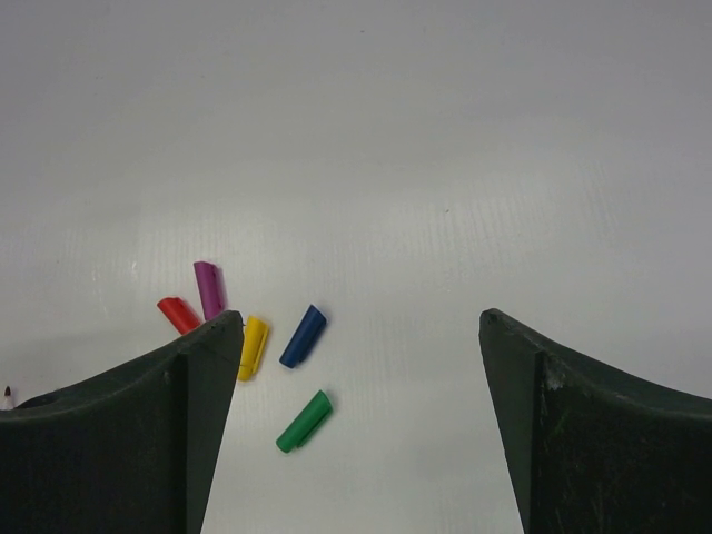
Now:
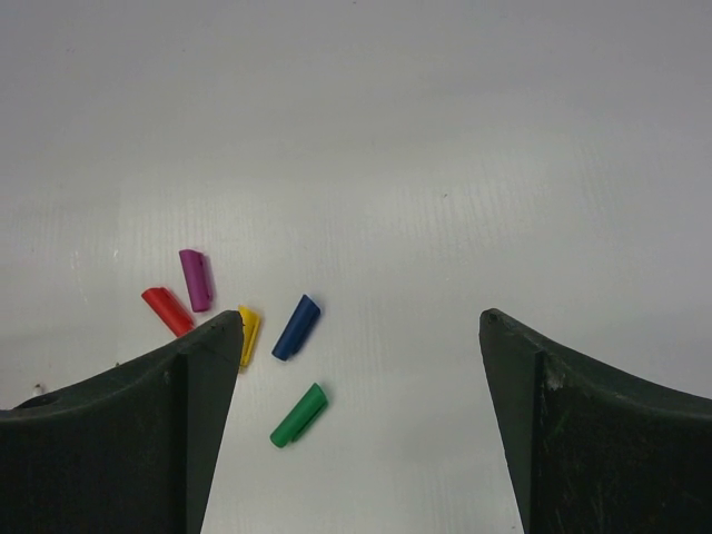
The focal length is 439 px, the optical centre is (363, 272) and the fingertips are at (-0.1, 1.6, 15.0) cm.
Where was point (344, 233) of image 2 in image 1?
[350, 246]
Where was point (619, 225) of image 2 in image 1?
[620, 240]
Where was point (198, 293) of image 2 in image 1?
[210, 302]
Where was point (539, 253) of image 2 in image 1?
[539, 265]
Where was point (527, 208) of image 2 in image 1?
[528, 223]
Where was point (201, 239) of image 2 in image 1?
[215, 252]
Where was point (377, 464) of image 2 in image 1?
[381, 471]
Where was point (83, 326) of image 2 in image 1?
[102, 334]
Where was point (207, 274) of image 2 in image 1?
[219, 285]
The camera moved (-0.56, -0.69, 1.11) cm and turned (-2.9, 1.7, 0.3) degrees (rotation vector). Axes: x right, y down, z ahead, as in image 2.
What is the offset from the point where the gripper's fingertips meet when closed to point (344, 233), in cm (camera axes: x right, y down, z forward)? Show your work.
Same point in image 1: (350, 246)
Lens distortion: small
With the camera's turn undone = (350, 246) rotated by (2.9, -1.7, -0.3) degrees = (337, 224)
Shift in y = 224 − 233 = -9 px, too small to triangulate
Depth by eye ≈ 28.3 cm
Right of the camera = (x − centre x) × depth ÷ focal length = (344 − 363) × 28.3 ÷ 439 = -1.2 cm
Down from the camera = (y − centre y) × depth ÷ focal length = (233 − 272) × 28.3 ÷ 439 = -2.5 cm
Offset = (right, down, depth) − fingertips = (-1.2, -2.5, 28.3) − (-0.1, 1.6, 15.0) = (-1.1, -4.1, 13.3) cm
Between the fingers? no
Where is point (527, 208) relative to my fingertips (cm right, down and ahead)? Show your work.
Same point in image 1: (528, 223)
Lens distortion: small, but the shift is too small to rely on once the turn is undone
Depth by eye ≈ 27.3 cm
Right of the camera = (x − centre x) × depth ÷ focal length = (527 − 363) × 27.3 ÷ 439 = 10.2 cm
Down from the camera = (y − centre y) × depth ÷ focal length = (208 − 272) × 27.3 ÷ 439 = -4.0 cm
Offset = (right, down, depth) − fingertips = (10.2, -4.0, 27.3) − (-0.1, 1.6, 15.0) = (10.3, -5.6, 12.3) cm
Between the fingers? no
